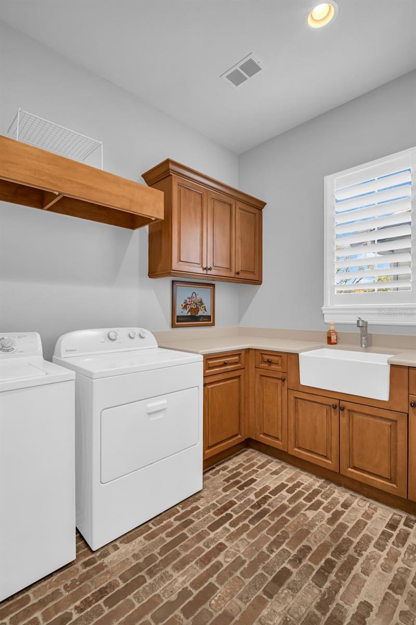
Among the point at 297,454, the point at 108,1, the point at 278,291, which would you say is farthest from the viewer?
the point at 278,291

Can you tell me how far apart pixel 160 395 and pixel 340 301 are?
1.77 meters

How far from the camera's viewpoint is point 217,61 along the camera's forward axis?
2.23 meters

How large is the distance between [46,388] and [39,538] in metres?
0.65

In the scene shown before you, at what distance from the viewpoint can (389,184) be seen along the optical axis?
2.42 metres

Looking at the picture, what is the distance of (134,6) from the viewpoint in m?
1.83

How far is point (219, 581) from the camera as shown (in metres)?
1.39

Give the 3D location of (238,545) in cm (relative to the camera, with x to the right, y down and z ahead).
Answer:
(16, 119, 161)

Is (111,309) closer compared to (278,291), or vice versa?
(111,309)

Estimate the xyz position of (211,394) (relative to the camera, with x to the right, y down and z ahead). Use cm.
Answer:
(3, 61, 234)

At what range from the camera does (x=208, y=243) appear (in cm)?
274

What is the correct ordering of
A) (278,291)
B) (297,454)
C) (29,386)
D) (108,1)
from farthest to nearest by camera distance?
(278,291) > (297,454) > (108,1) > (29,386)

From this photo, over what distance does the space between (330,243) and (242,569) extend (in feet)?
7.87

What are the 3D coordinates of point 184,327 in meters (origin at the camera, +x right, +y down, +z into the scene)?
(-0.22, 0.14, 2.92)

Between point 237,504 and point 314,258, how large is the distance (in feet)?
6.91

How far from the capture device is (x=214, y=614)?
1.25 metres

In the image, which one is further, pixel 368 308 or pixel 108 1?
pixel 368 308

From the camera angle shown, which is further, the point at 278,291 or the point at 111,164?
the point at 278,291

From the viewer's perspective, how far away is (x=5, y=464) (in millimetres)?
1272

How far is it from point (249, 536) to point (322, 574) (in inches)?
15.2

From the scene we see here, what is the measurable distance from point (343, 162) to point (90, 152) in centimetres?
206

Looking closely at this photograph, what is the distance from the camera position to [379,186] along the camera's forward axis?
2.47 meters

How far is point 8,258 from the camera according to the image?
1925 mm
